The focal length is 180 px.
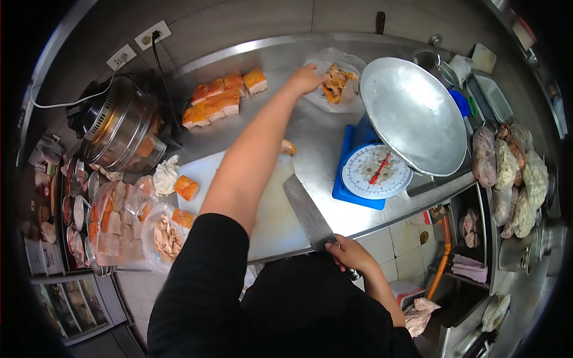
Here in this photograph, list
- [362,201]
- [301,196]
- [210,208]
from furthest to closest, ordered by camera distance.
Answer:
[362,201], [301,196], [210,208]

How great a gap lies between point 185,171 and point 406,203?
0.776 m

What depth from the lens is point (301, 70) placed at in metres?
0.366

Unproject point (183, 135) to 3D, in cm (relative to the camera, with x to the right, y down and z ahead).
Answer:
(-42.5, -17.6, 60.0)

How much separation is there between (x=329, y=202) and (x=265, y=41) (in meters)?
0.621

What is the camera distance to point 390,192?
1.625 ft

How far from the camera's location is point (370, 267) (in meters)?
0.347

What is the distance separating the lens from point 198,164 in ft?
1.884

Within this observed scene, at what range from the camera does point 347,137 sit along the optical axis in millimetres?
581

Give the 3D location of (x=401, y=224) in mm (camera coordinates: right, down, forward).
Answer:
(991, 397, 1440)

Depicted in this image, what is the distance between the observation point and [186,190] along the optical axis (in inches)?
18.91

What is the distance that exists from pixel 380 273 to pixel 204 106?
0.730m

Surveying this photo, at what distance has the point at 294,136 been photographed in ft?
2.001

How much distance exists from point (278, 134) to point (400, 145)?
0.229 meters

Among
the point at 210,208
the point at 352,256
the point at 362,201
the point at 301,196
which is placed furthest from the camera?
the point at 362,201

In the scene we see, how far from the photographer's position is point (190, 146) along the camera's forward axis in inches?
24.17

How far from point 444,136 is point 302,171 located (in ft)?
1.382

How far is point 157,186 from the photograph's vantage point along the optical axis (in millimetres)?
509

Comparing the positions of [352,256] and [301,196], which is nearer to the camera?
[352,256]

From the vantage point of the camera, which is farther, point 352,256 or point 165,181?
point 165,181

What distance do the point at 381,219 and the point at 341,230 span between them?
143 millimetres

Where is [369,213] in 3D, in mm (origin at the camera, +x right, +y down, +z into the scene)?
(244, 106, 549)
